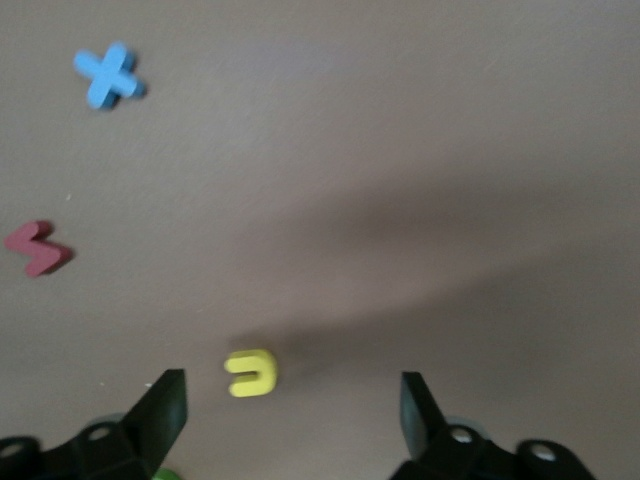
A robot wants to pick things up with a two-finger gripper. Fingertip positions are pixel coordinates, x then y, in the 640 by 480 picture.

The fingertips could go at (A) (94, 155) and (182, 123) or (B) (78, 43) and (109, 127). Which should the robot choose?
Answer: B

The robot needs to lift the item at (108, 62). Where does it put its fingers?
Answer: [[70, 94], [159, 61]]

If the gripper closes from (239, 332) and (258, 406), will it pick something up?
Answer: Yes

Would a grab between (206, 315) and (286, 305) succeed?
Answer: No

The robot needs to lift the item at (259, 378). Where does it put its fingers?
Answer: [[212, 371], [297, 367]]

